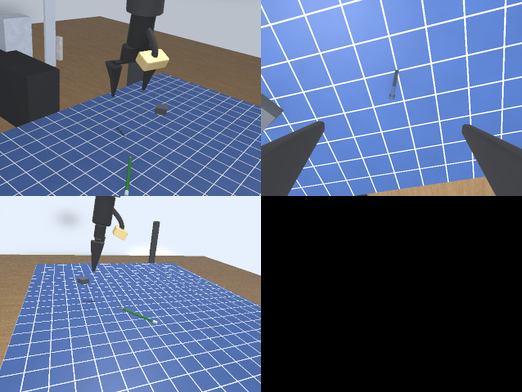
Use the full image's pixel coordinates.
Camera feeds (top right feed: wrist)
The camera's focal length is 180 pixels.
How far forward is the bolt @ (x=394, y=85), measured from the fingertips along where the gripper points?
116mm
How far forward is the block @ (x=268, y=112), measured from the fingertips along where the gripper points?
110mm
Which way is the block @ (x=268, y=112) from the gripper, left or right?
left
